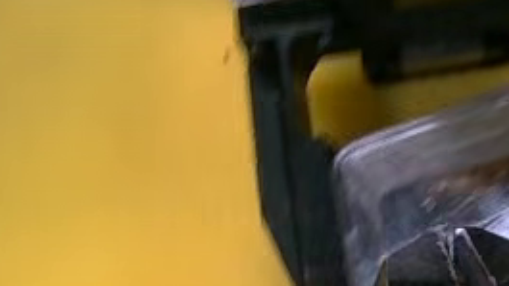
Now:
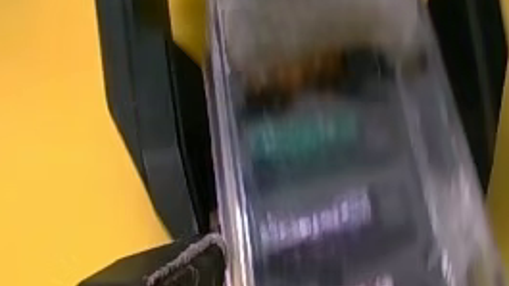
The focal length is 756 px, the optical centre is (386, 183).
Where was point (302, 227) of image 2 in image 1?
moved
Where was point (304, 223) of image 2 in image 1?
moved
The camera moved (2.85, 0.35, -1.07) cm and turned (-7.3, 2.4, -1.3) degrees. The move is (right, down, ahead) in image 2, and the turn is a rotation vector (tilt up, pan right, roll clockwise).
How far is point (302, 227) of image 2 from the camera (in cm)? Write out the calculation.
Same point in image 1: it moved, so can't triangulate
Depth ≈ 13.0 cm
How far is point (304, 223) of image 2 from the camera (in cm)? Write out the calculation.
Same point in image 1: it moved, so can't triangulate
Depth ≈ 13.1 cm
